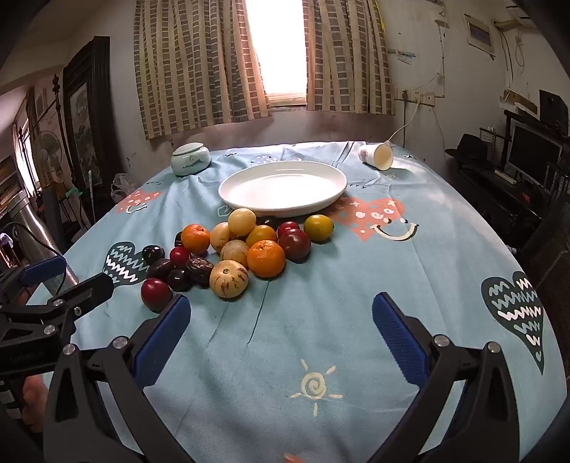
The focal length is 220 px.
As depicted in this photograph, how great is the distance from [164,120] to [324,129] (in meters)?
0.974

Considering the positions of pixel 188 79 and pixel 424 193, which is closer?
pixel 424 193

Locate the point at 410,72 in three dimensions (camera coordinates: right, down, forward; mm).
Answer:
(731, -909, 828)

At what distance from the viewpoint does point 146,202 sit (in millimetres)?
505

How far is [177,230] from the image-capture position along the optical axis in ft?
1.234

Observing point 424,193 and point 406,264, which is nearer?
point 406,264

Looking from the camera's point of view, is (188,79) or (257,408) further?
(188,79)

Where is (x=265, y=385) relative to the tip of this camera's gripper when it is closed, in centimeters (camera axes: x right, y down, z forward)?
(-1.5, 9.4, 2.4)

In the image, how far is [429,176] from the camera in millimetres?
436

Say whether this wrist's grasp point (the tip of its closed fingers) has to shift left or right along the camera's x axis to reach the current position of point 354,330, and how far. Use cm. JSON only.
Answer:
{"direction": "right", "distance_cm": 6.9}

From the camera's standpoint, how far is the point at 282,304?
9.00 inches

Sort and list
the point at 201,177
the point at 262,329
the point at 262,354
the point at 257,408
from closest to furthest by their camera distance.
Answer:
the point at 257,408 → the point at 262,354 → the point at 262,329 → the point at 201,177

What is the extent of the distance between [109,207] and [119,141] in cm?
53.7

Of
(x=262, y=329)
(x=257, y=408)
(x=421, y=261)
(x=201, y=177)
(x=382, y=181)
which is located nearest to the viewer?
(x=257, y=408)

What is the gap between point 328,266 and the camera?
0.268 m

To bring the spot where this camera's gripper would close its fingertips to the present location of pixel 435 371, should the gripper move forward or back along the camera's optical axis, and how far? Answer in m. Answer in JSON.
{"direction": "back", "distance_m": 0.081}

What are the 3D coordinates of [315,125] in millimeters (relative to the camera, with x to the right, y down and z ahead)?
(192, -609, 1131)

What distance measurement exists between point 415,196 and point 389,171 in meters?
0.140

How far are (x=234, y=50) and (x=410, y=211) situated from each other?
3.799 feet

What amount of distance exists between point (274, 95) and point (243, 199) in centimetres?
95.5

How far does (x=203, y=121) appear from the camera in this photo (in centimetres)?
107.3

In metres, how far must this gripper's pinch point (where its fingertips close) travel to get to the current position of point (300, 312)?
0.100

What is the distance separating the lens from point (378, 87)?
0.843 meters

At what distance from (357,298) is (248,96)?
114.1 cm

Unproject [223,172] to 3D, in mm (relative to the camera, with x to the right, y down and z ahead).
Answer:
(-168, -172, 598)

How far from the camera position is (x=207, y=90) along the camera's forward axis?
0.974m

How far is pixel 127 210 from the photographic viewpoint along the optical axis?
47.8cm
